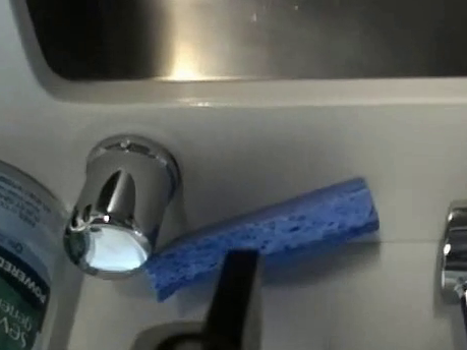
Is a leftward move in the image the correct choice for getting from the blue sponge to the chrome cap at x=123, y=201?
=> yes
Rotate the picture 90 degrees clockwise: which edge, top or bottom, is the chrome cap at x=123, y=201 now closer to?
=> top
